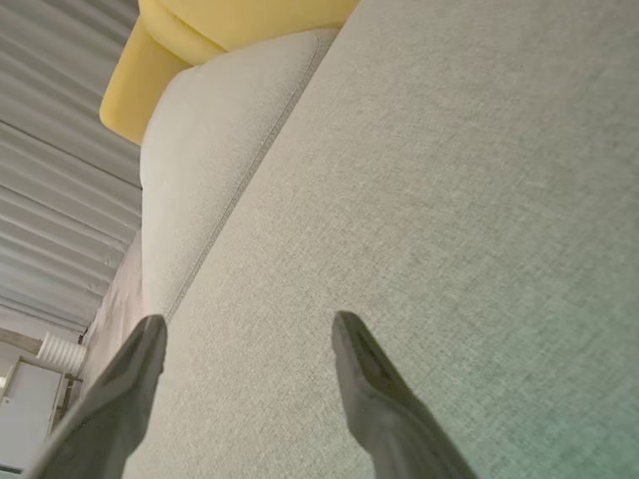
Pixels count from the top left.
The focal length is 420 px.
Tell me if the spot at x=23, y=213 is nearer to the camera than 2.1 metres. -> no
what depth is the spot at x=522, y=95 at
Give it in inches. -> 7.3
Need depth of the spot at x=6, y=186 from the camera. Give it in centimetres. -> 307.8
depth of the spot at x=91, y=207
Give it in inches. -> 133.2
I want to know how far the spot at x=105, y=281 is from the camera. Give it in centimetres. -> 361.6
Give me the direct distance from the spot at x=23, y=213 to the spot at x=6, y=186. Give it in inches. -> 9.8
